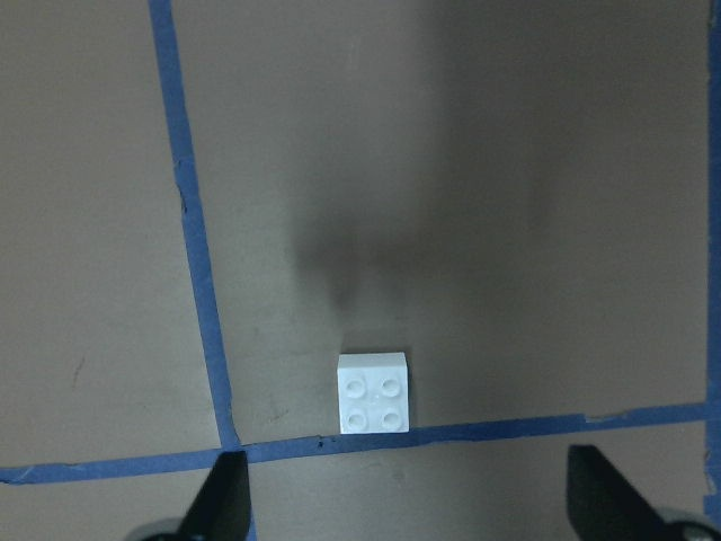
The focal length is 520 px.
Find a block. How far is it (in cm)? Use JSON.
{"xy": [372, 378], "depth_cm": 21.2}
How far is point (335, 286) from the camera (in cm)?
22.1
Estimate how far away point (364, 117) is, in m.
0.207
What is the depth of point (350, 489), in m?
0.238
